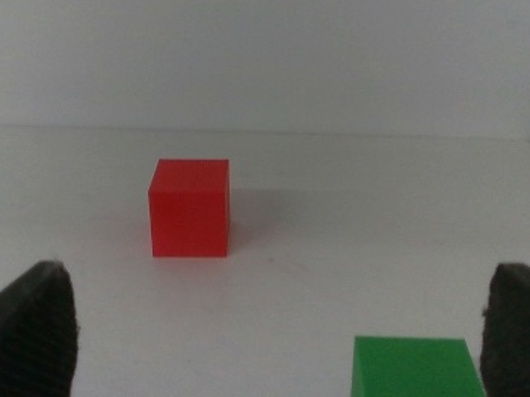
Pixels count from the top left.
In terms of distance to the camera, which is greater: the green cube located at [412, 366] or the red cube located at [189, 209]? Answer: the red cube
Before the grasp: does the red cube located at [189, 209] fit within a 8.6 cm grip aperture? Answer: yes
